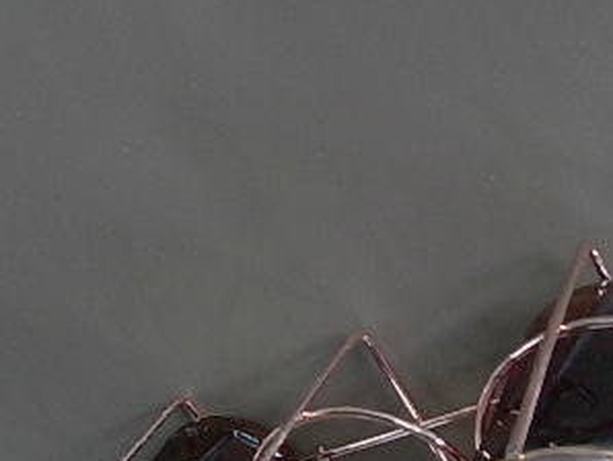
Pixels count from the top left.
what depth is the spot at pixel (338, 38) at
Around 29.7 cm.
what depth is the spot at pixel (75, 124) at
Around 33.9 cm.
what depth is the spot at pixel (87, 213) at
Around 35.5 cm.
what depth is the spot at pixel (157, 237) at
Around 35.1 cm.
